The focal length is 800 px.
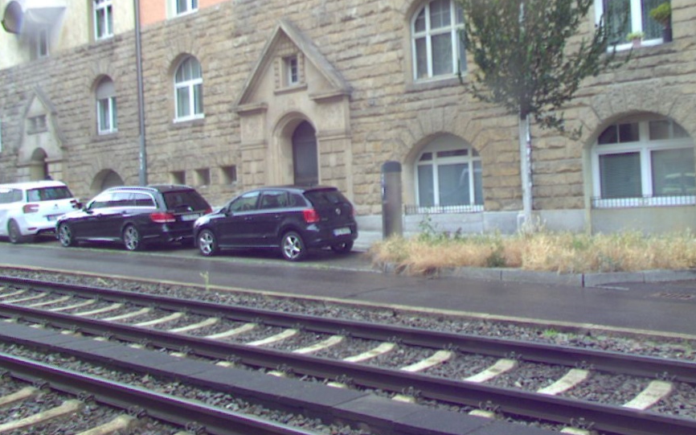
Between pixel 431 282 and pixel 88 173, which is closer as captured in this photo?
pixel 431 282

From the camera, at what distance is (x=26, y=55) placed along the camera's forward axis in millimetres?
30928

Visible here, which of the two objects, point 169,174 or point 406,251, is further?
point 169,174

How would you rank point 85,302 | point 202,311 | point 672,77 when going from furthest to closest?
1. point 672,77
2. point 85,302
3. point 202,311

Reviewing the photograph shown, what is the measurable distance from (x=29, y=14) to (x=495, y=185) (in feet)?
64.7

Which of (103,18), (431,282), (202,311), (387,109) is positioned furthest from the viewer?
(103,18)

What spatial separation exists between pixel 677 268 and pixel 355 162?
1000cm

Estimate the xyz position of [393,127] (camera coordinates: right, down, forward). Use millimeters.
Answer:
(1107, -2138, 19428)

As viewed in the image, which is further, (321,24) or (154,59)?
(154,59)

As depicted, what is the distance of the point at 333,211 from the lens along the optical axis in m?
15.7

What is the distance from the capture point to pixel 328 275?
13.8 meters

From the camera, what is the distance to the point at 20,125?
101 feet

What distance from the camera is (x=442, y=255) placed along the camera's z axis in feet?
42.9

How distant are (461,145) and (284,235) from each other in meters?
5.22

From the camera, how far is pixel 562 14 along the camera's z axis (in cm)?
1229

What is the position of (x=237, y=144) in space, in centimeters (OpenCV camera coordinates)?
(-321, -207, 2311)

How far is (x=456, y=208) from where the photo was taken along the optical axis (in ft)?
62.4

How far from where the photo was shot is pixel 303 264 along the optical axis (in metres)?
15.5

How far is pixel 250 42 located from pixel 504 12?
10.3 meters

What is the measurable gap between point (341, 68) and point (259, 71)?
2.81 metres

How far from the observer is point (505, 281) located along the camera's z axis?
12199 mm

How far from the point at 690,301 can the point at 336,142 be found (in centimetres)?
1176

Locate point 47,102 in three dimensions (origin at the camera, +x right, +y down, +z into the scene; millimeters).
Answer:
(-11278, -4183, 29819)
